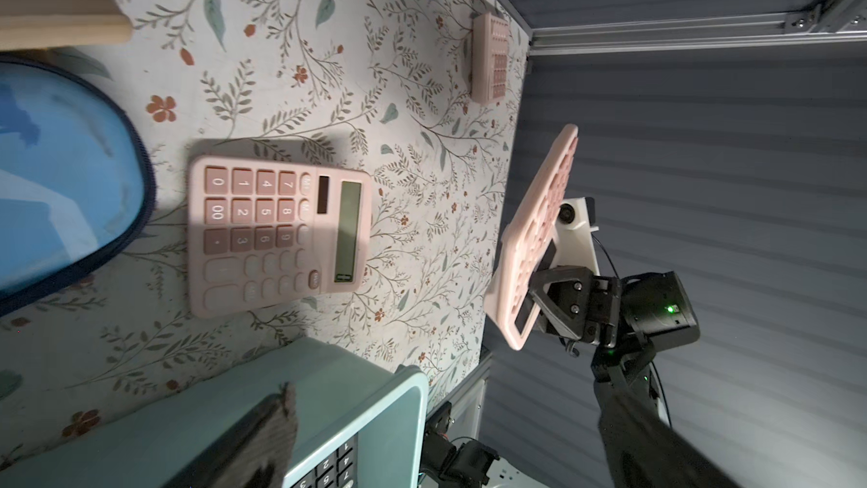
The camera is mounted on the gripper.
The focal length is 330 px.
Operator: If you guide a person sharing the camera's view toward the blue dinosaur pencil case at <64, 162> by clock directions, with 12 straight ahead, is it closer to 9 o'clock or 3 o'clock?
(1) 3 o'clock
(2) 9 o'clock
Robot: 2
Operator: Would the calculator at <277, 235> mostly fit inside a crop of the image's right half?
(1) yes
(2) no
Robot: 2
